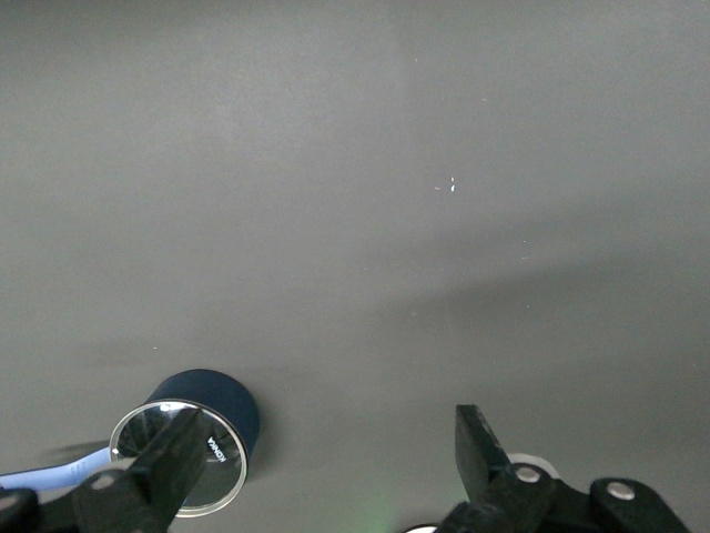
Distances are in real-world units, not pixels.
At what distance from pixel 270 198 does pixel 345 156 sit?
104mm

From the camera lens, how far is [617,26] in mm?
457

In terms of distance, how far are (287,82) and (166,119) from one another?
148 mm

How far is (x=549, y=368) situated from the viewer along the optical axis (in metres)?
0.57

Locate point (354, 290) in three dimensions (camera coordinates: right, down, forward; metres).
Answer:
(-0.005, 0.024, 0.549)

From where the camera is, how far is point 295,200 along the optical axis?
519mm

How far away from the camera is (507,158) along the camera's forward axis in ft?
1.64

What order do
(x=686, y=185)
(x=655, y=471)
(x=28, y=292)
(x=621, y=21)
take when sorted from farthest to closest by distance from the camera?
1. (x=655, y=471)
2. (x=28, y=292)
3. (x=686, y=185)
4. (x=621, y=21)

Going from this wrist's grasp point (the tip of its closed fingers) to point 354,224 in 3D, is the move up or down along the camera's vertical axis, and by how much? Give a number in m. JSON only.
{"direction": "up", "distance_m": 0.119}

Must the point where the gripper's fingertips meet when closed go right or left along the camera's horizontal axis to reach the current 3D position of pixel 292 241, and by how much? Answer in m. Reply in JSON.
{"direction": "left", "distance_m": 0.072}

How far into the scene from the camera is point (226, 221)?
0.53 meters

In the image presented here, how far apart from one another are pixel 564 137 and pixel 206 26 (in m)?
0.42

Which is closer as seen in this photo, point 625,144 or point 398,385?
point 625,144

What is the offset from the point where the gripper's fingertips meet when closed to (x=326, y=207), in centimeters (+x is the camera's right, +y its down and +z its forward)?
(-2.8, -14.0, 35.6)

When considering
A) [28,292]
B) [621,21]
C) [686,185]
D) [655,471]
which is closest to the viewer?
[621,21]

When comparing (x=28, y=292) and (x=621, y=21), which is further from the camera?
(x=28, y=292)

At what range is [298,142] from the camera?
1.639 feet

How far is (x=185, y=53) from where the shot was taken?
476mm

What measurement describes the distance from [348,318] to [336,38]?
329 mm

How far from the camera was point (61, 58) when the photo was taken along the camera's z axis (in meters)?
0.48

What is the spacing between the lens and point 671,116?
1.576 ft

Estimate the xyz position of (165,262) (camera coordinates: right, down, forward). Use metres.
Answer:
(-0.245, -0.011, 0.544)

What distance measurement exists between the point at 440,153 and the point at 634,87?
22.2 centimetres

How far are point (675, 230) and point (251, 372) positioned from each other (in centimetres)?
56.6

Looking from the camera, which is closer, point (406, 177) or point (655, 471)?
point (406, 177)

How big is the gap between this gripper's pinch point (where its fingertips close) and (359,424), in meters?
0.47

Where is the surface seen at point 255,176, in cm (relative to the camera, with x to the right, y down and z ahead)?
(-12.2, -11.3, 51.2)
